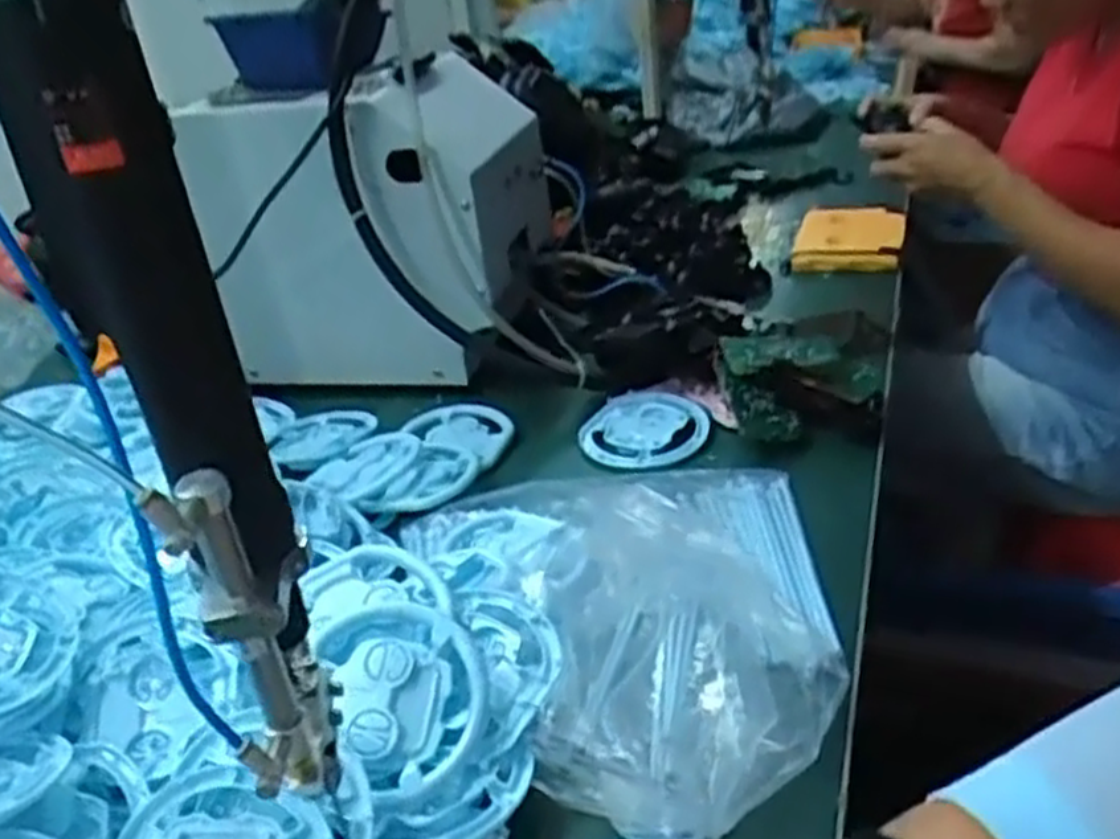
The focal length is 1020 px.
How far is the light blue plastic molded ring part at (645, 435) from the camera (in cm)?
85.5
